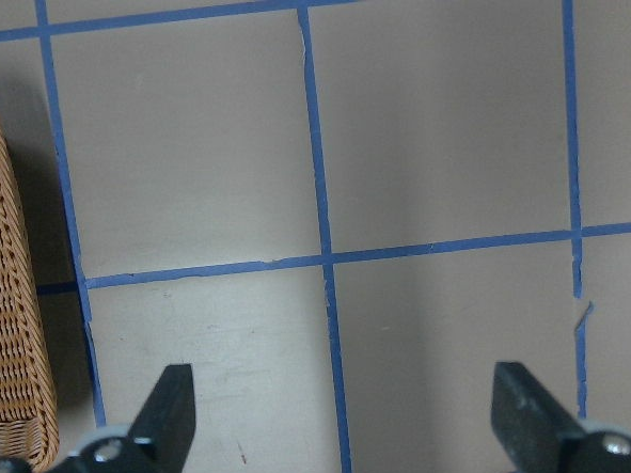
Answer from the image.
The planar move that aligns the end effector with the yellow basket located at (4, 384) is 30 cm to the left and 14 cm down.
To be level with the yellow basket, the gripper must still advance 28 cm.
